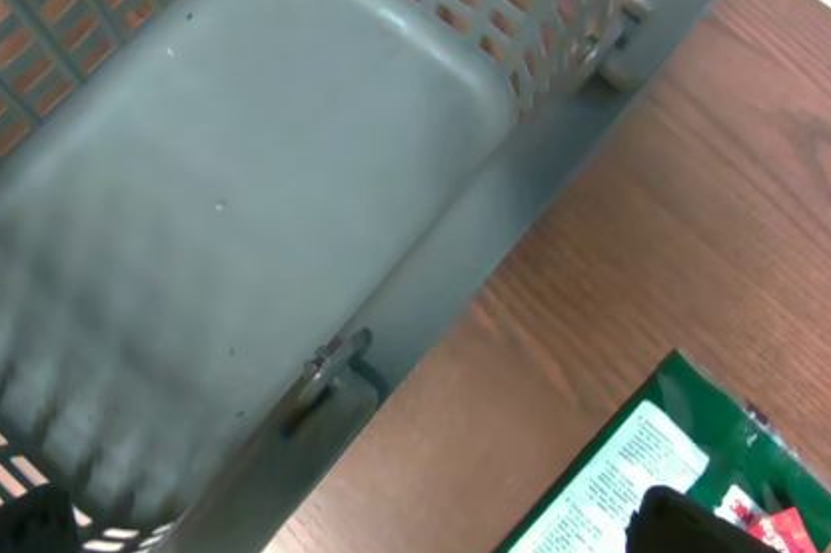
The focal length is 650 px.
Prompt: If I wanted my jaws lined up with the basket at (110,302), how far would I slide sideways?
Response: left 14.9cm

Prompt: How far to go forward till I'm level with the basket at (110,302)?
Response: about 29.2cm

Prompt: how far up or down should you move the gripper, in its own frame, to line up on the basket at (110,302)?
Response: down 11.2cm

